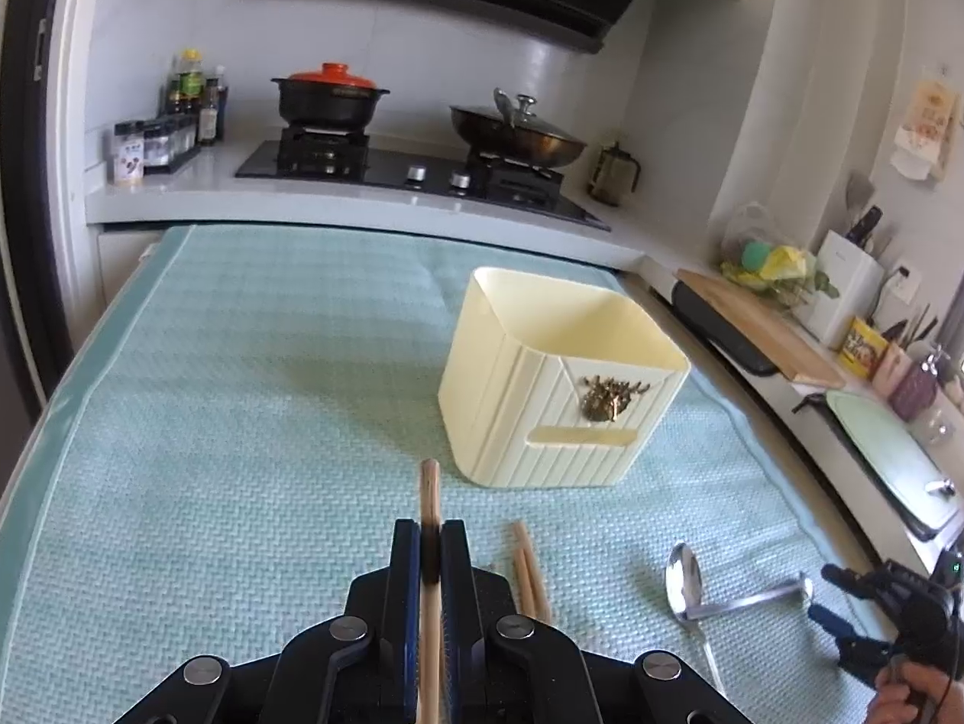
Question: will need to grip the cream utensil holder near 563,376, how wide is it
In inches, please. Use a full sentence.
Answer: The span of the cream utensil holder near 563,376 from edge to edge is 7.0 inches.

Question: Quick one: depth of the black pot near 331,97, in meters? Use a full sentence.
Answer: The distance between the lens and the black pot near 331,97 is 0.749 meters.

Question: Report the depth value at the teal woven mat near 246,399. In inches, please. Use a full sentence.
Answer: The teal woven mat near 246,399 lies at roughly 14.8 inches from the camera.

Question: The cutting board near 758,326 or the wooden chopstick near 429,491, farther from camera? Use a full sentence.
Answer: Of the cutting board near 758,326 and the wooden chopstick near 429,491, the one with the larger depth is the cutting board.

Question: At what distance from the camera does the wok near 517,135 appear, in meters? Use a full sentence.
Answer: The distance between the lens and the wok near 517,135 is 0.814 meters.

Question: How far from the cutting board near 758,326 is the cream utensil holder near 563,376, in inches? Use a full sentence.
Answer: The vector from the cream utensil holder near 563,376 to the cutting board near 758,326 has a length of 22.3 inches.

